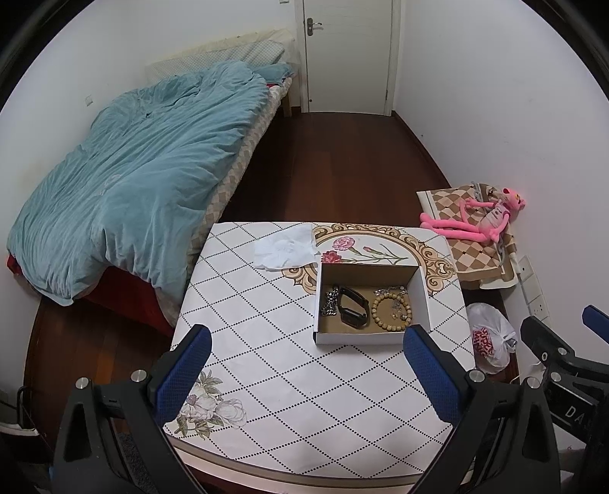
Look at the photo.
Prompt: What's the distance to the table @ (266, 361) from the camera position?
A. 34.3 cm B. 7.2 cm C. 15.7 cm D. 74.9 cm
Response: A

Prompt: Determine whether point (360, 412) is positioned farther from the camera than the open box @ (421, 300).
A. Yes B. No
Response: B

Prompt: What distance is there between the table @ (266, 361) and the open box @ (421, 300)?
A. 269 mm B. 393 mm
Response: A

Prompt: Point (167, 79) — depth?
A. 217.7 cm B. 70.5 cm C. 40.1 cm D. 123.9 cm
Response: D

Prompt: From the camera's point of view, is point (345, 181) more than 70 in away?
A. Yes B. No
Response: B

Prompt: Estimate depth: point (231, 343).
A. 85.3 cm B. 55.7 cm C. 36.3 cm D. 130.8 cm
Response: C

